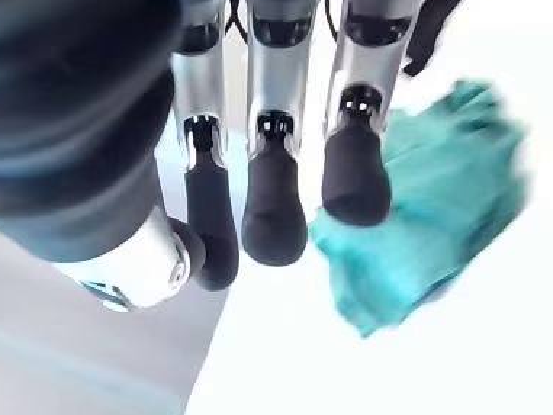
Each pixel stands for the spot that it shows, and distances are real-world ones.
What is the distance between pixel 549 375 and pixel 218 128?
207 millimetres

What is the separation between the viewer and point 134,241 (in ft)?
0.38

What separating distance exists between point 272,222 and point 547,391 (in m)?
0.18

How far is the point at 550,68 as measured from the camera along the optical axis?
1.270ft

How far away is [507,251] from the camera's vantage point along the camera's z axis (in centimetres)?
31.9

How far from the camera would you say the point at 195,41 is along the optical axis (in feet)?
0.48

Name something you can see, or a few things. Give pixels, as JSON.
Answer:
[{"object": "teal garment", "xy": [425, 211]}]

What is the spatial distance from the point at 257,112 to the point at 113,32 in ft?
0.34

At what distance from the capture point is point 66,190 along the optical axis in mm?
88

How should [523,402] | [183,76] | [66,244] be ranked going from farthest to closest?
[523,402], [183,76], [66,244]

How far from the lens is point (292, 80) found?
15.9 centimetres

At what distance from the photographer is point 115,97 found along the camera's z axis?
3.15 inches

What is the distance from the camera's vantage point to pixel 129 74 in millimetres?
74

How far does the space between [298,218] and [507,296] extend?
19.8 centimetres

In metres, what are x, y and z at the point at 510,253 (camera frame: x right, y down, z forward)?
(0.147, 0.030, 0.315)

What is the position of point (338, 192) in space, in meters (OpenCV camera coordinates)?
(0.017, -0.004, 0.131)

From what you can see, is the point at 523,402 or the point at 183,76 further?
the point at 523,402

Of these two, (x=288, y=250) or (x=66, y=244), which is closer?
(x=66, y=244)
